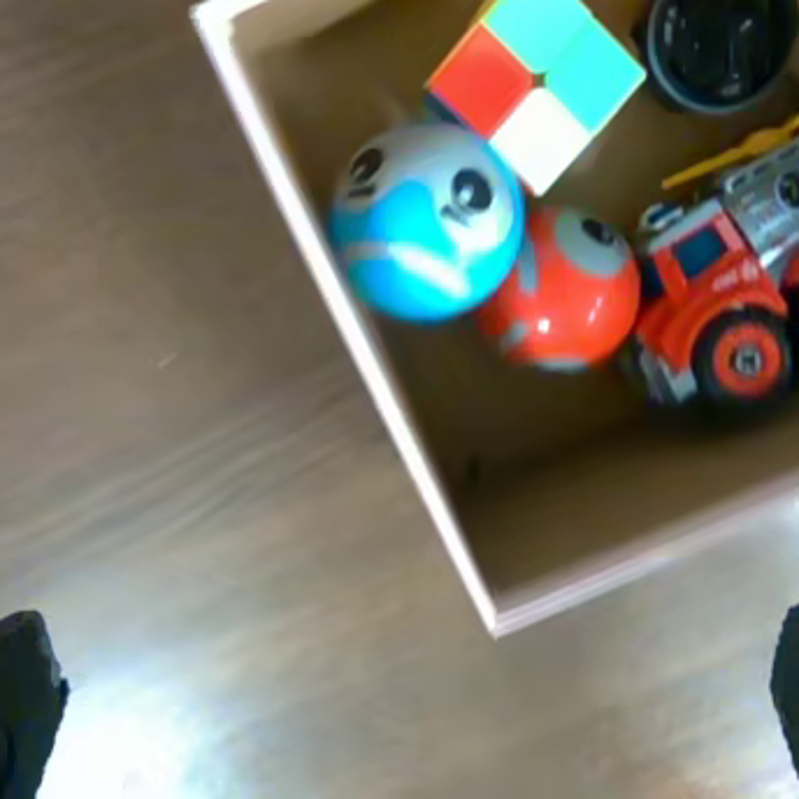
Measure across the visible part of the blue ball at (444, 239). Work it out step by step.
Actual size: about 5.5 cm
Edge pixels: (357, 153), (494, 289)
Apparent size = sqrt((494 - 357)^2 + (289 - 153)^2) = 193 px
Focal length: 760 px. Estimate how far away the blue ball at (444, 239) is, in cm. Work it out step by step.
Distance = focal length * actual size / apparent size = 760 * 5.5 / 193 = 21.7 cm
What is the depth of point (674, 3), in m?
0.26
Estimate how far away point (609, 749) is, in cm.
37.1
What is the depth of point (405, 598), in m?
0.34
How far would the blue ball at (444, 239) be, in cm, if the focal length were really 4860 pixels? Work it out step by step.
Distance = focal length * actual size / apparent size = 4860 * 5.5 / 193 = 138.5 cm
